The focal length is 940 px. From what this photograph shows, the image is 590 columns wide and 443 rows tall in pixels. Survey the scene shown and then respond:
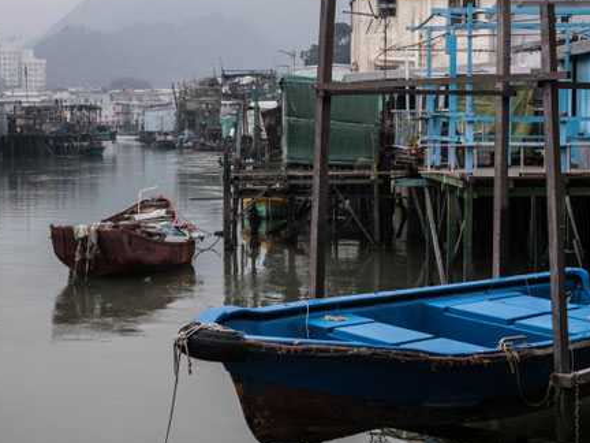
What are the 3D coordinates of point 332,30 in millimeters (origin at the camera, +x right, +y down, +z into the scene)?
(398, -2018, 9904)

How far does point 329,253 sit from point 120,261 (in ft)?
18.3

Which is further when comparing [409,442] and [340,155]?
[340,155]

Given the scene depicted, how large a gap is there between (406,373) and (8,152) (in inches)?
2539

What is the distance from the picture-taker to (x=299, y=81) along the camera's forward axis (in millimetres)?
23277

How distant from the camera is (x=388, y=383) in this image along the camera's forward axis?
305 inches

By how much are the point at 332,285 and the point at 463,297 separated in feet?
27.2

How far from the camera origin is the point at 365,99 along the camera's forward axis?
2348 centimetres

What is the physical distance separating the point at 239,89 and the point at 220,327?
55778mm

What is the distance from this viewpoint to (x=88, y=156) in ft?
231

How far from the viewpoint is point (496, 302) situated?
9.83 m

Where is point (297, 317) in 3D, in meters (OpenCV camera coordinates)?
(0.02, 0.89, 8.66)

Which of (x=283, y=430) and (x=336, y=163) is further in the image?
(x=336, y=163)

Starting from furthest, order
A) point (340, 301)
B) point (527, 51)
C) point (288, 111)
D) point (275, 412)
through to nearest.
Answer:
1. point (288, 111)
2. point (527, 51)
3. point (340, 301)
4. point (275, 412)

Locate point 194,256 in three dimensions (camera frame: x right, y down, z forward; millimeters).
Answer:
(-2289, 794, 21519)

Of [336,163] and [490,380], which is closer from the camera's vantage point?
[490,380]

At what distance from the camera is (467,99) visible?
15500mm

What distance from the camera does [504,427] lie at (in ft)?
31.4

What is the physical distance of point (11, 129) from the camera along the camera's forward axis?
70.4 m

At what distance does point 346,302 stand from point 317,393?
5.44 feet

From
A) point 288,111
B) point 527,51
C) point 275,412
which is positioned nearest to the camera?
point 275,412

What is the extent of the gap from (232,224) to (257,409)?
49.7ft

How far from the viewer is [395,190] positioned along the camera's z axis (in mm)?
23766
